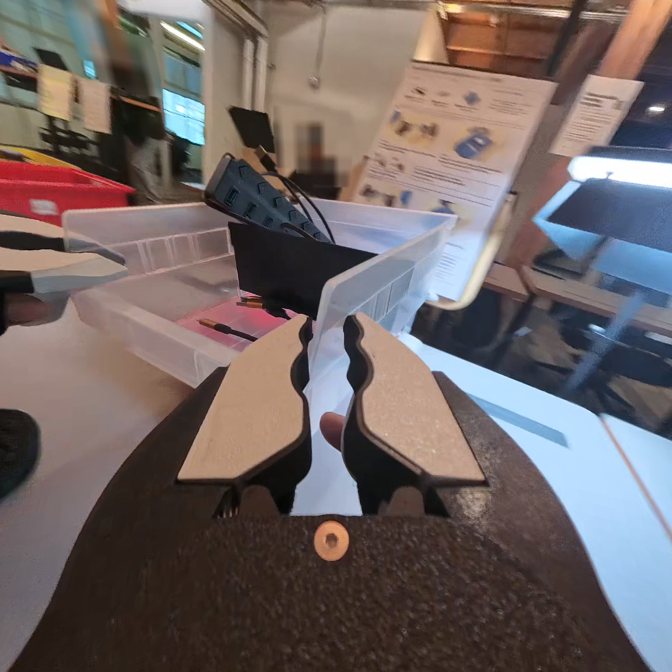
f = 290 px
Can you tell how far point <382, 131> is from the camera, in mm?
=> Around 627 mm.
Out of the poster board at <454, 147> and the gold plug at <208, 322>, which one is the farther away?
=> The poster board lies farther out.
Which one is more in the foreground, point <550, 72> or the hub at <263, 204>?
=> Closer: the hub at <263, 204>
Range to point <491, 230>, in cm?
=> Roughly 55.5 cm from the viewpoint.
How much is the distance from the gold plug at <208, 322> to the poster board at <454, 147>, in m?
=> I get 0.596 m.
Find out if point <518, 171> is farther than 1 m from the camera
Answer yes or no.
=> no
